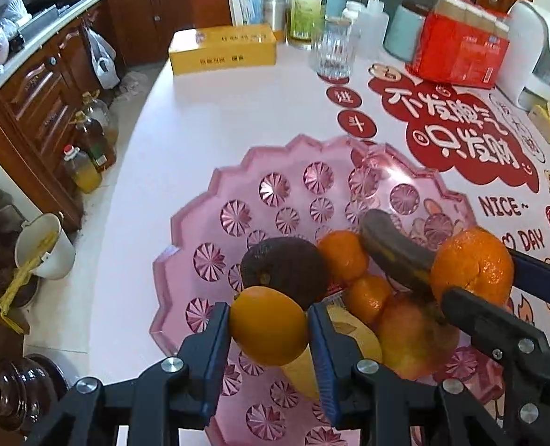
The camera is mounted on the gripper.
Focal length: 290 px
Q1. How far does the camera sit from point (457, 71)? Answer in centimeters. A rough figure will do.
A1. 45 cm

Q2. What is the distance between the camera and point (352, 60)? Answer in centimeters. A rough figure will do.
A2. 43 cm

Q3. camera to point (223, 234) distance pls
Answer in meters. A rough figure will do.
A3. 0.22 m

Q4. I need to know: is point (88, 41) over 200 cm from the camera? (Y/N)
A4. N

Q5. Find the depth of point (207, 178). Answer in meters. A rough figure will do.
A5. 0.31 m

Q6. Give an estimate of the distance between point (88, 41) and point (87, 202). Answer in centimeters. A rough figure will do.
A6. 94 cm

